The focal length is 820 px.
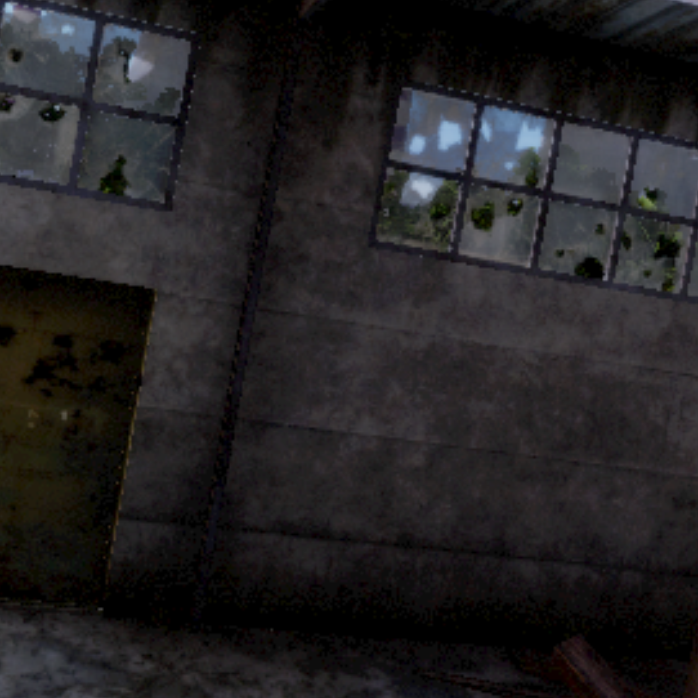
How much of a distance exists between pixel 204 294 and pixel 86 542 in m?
3.27

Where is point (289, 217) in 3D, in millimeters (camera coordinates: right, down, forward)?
(-731, -1606, 9689)

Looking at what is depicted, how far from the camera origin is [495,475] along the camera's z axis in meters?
11.0

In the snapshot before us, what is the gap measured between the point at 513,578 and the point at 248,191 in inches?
238

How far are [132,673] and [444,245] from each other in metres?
22.7

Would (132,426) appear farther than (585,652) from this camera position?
Yes

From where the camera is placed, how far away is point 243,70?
9.22 metres

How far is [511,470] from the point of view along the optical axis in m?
11.1

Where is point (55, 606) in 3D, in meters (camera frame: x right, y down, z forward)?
(-3.50, 2.97, 9.94)

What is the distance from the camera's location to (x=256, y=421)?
1004 cm

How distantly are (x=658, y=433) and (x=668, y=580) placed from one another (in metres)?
2.03

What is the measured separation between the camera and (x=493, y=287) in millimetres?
10548

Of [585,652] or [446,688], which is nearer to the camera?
[585,652]

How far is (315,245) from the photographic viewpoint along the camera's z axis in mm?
9837

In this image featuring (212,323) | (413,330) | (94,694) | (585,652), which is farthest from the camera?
(413,330)

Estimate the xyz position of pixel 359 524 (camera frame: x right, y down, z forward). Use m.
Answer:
(0.08, 2.09, 10.63)

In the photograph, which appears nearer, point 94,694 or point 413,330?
point 94,694

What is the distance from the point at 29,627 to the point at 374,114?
7072 mm

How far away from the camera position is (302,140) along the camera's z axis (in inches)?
377

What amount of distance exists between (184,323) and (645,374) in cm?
610

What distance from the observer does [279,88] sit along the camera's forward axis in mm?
9376

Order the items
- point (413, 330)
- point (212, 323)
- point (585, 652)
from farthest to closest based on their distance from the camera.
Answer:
point (413, 330)
point (212, 323)
point (585, 652)

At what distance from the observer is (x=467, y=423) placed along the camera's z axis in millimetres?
10783
